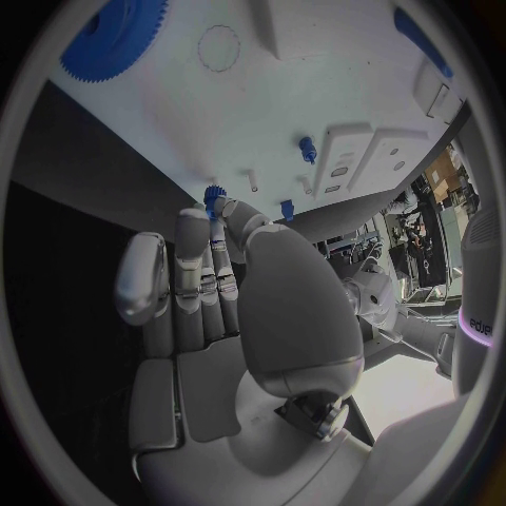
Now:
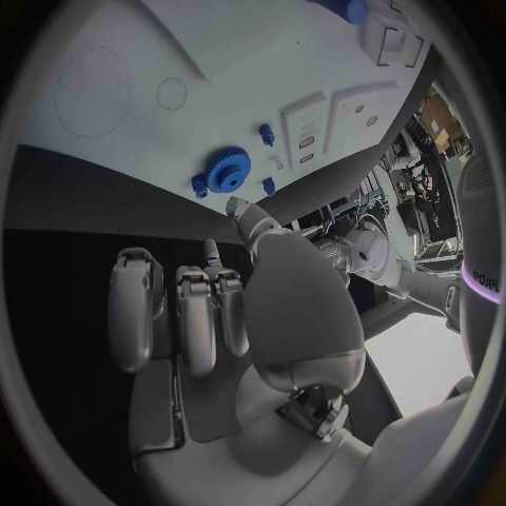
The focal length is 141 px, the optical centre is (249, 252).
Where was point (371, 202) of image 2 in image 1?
[365, 243]
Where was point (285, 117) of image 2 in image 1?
[330, 137]
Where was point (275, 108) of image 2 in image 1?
[323, 123]
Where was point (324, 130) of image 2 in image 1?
[357, 163]
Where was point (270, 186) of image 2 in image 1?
[289, 209]
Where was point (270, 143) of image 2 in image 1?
[311, 161]
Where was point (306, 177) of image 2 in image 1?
[321, 208]
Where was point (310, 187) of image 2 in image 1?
[321, 219]
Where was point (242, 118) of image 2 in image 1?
[288, 121]
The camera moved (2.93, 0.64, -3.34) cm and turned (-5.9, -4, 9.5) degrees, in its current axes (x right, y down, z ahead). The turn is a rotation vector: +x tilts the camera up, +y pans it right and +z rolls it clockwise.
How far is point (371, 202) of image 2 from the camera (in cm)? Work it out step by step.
Same point in image 1: (365, 243)
Lens distortion: too large to triangulate
Depth by eye ≈ 111.8 cm
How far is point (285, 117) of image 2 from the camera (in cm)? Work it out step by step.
Same point in image 1: (330, 137)
Lens distortion: too large to triangulate
Depth by eye ≈ 12.1 cm
